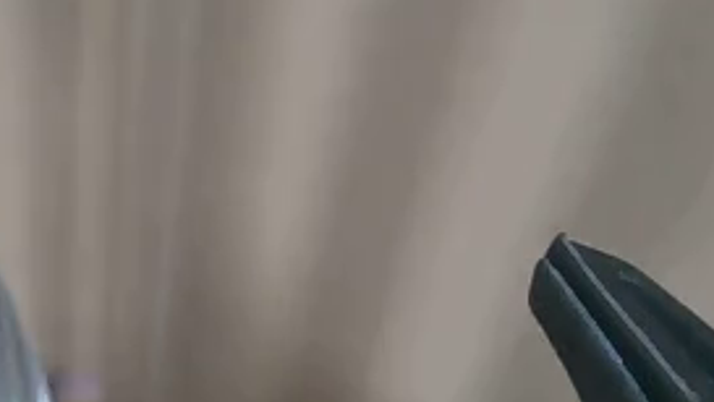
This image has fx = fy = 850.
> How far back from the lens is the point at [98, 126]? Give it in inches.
34.7 inches
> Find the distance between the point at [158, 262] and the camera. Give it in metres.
0.998 metres
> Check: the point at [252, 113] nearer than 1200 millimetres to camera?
yes
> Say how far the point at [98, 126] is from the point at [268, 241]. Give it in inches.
8.5 inches
